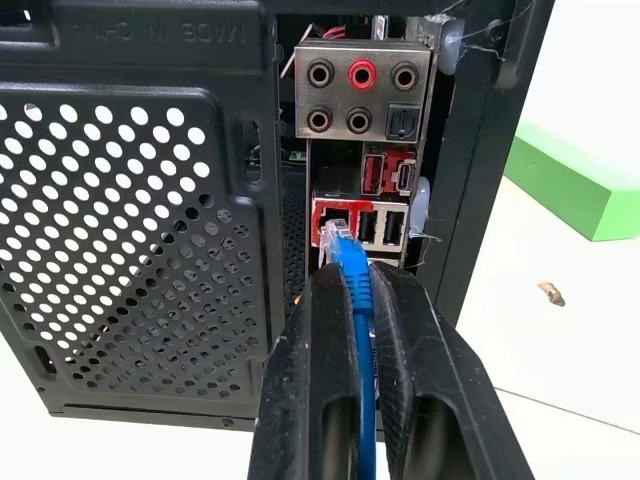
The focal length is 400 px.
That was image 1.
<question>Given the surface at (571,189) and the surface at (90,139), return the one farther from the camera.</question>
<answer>the surface at (571,189)</answer>
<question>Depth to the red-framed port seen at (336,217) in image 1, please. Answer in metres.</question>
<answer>around 0.126 metres</answer>
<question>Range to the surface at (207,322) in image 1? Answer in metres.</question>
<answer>around 0.148 metres</answer>
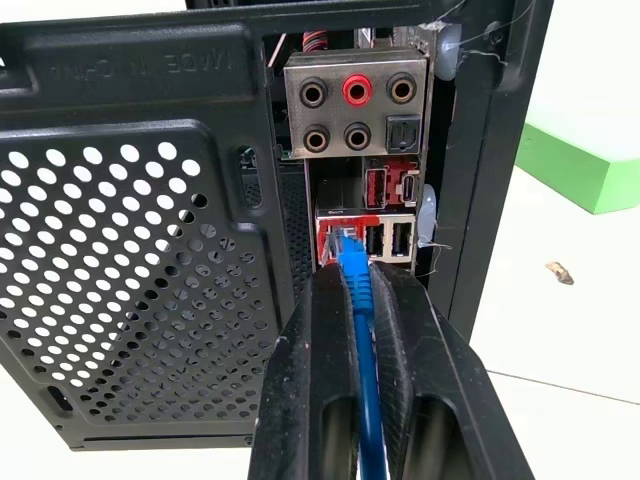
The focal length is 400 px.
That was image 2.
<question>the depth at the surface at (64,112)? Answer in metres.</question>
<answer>around 0.092 metres</answer>
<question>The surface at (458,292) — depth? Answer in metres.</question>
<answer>around 0.125 metres</answer>
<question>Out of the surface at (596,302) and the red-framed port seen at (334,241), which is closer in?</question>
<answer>the red-framed port seen at (334,241)</answer>
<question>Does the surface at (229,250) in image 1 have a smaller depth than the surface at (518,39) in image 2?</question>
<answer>no</answer>
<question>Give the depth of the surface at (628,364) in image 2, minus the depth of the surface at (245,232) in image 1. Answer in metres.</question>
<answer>0.090 metres</answer>
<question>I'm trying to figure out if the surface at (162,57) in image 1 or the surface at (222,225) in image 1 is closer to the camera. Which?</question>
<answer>the surface at (162,57) in image 1</answer>
